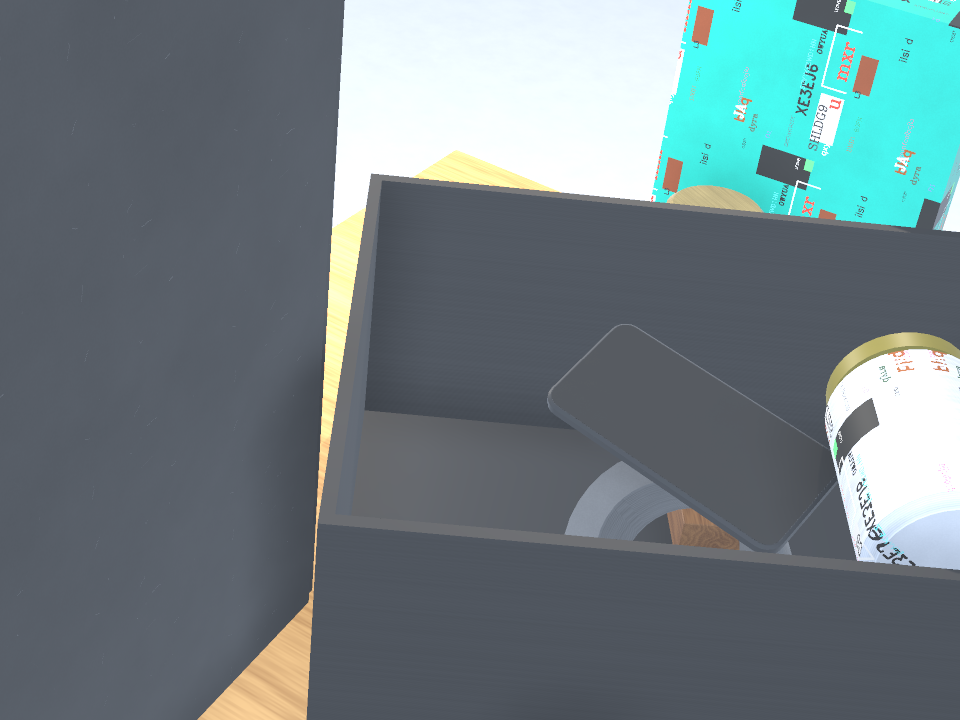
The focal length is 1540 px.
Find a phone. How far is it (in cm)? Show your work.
Position in the image: (696, 437)
Opposite edges: (583, 357), (810, 513)
Size in pixels = √((810 - 583)² + (513 - 357)²) = 275 px
Physical size ≈ 14.7 cm
Depth = focal length · physical size / size in pixels = 1540 · 14.7 / 275 = 82.3 cm
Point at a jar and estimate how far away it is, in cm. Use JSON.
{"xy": [899, 448], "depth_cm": 70.2}
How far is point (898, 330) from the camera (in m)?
0.936
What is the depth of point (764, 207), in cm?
103.0
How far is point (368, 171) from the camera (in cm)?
313.3
